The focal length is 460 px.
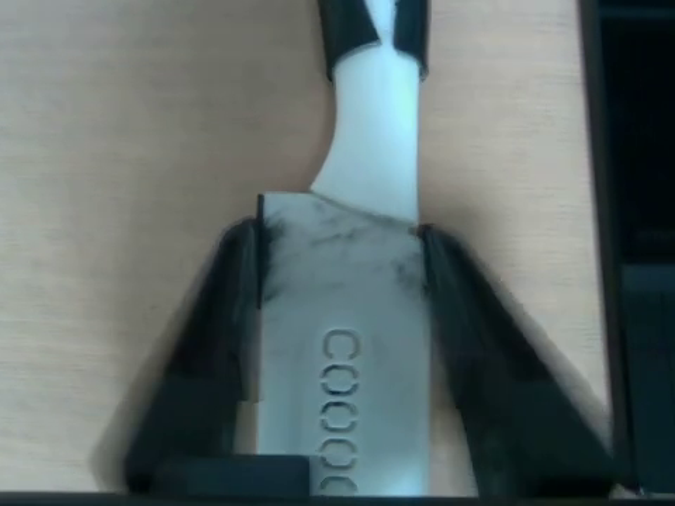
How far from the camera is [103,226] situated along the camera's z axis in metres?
0.131

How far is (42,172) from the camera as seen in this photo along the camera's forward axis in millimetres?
132

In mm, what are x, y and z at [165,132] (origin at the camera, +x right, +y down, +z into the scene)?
(-53, -37, 137)

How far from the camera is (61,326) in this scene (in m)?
0.126

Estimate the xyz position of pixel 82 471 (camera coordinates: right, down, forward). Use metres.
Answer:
(-0.070, 0.060, 0.120)

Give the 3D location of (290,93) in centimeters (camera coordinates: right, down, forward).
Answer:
(-1.5, -4.9, 14.1)

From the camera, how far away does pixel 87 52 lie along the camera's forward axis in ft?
0.458

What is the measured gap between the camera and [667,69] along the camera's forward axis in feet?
0.476

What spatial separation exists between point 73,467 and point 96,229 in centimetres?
6.6

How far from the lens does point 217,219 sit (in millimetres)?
133

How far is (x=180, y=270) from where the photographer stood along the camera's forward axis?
0.130 m

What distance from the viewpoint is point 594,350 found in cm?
13.5

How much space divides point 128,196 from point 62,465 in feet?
0.254

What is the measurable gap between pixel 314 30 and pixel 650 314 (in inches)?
5.14

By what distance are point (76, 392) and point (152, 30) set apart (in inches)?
4.44

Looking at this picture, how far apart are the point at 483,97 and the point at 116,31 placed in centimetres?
11.7

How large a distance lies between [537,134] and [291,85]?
7.7 cm

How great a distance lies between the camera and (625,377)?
0.438 feet
